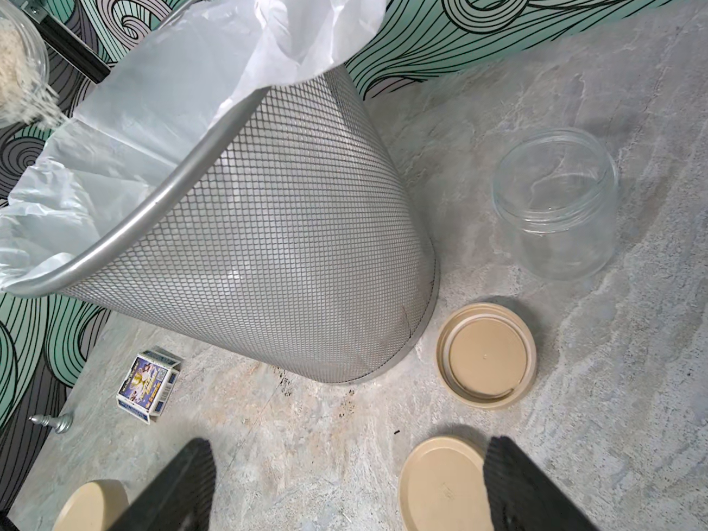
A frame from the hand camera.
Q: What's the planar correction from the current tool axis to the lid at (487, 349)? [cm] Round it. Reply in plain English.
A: It's 13 cm to the right and 13 cm down.
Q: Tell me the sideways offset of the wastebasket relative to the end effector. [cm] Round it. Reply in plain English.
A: 4 cm to the left.
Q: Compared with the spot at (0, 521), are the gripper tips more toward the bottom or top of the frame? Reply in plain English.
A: The gripper tips are nearer the top of the frame than the spot at (0, 521).
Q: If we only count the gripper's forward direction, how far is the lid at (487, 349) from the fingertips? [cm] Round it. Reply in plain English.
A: About 19 cm, forward only.
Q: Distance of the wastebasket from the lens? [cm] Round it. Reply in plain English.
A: Depth: 21 cm.
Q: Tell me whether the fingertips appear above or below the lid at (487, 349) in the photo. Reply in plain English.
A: The fingertips appear below the lid at (487, 349) in the photo.
